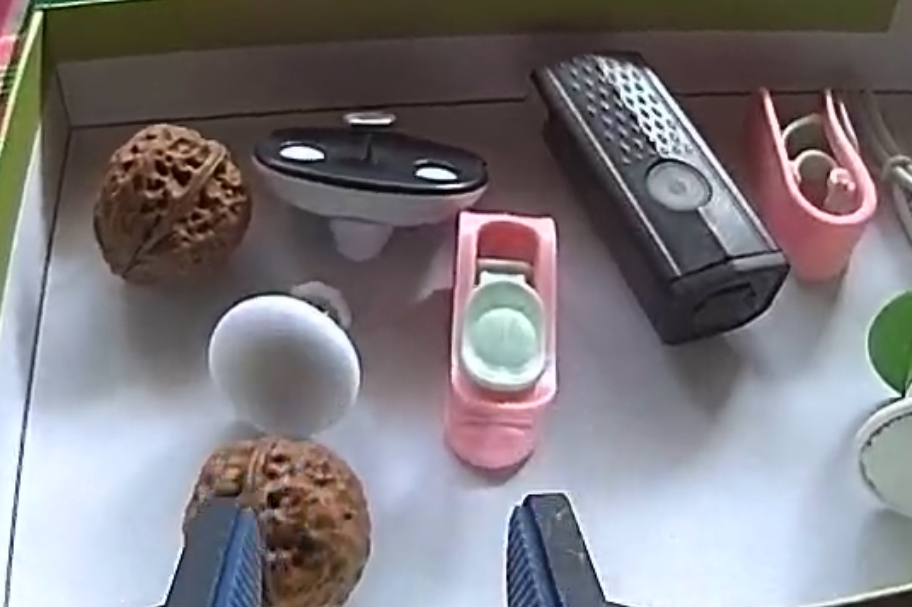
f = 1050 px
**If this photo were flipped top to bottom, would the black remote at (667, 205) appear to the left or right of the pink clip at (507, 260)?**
Right.

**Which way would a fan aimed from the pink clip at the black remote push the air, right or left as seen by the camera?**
Right.

